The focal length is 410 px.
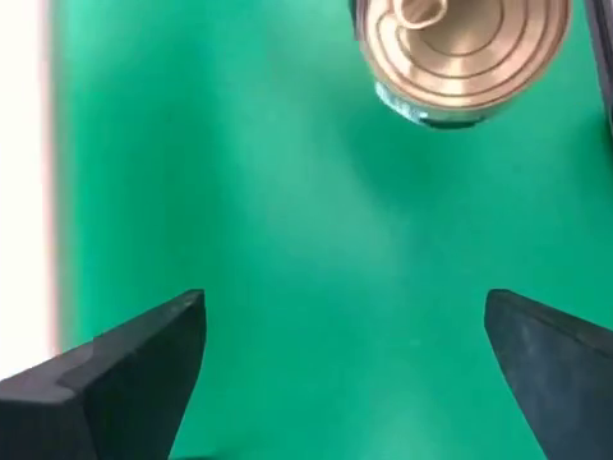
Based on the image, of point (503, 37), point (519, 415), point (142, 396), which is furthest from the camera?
point (519, 415)

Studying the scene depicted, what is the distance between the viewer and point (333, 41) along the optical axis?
1.017 feet

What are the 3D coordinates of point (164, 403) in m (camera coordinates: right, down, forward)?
(-0.029, 0.035, 0.083)

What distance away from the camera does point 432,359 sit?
0.909 feet

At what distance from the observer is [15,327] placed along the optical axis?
15.5cm

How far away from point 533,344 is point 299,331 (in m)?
0.214

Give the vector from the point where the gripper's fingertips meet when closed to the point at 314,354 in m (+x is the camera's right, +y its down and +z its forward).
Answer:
(-0.006, 0.066, 0.176)

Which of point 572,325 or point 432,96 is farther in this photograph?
point 432,96

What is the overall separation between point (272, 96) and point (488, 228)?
0.597 ft

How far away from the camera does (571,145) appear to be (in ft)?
0.929

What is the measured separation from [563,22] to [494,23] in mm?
24

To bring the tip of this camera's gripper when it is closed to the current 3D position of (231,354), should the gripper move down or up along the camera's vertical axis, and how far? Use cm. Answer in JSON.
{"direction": "down", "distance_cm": 6.8}

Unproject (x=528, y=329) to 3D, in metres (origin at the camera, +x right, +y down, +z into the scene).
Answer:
(0.048, 0.021, 0.088)

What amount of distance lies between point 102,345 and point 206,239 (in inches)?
9.19

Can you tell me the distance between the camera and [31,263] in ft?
0.516

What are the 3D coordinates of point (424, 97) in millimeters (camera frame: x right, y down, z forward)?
(45, -50, 157)

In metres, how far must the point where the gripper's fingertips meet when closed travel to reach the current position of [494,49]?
0.117

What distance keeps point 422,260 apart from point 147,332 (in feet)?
0.769

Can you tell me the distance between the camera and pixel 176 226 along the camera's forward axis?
1.005ft

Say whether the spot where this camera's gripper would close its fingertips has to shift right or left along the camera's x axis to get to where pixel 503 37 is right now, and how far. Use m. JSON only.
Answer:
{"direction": "right", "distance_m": 0.064}

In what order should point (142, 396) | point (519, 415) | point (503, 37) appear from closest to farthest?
point (142, 396)
point (503, 37)
point (519, 415)

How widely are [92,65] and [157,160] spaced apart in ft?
0.319

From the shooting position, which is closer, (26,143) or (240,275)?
(26,143)

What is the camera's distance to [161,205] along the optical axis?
309mm

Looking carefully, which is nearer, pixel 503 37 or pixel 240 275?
pixel 503 37

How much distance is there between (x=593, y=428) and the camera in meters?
0.071

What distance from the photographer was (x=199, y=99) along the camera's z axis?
12.43 inches
